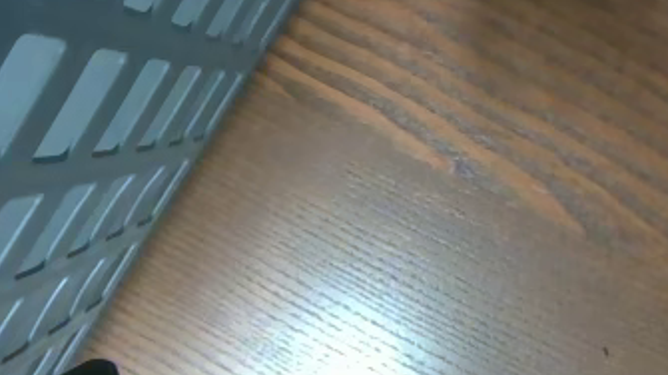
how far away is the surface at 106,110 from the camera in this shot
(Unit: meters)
0.181 meters

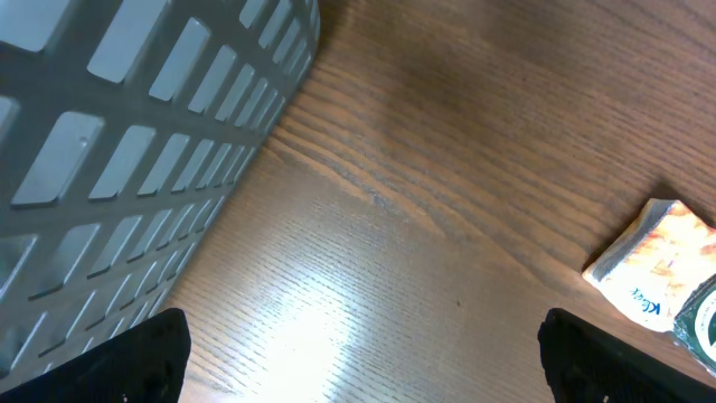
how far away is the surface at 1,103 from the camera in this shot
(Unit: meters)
0.077 meters

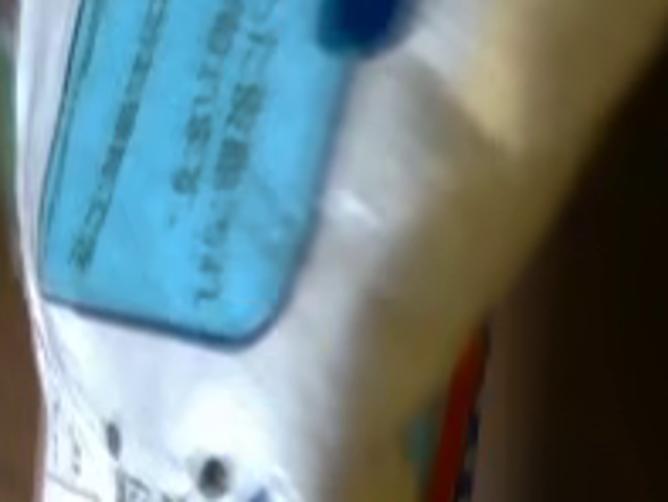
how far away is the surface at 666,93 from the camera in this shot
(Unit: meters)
0.174 meters

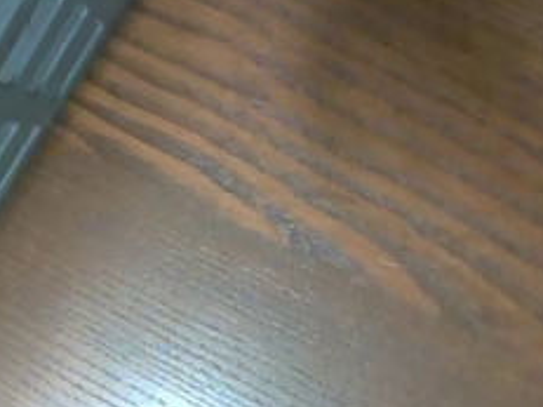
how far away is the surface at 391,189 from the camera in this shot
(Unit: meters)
0.272 meters

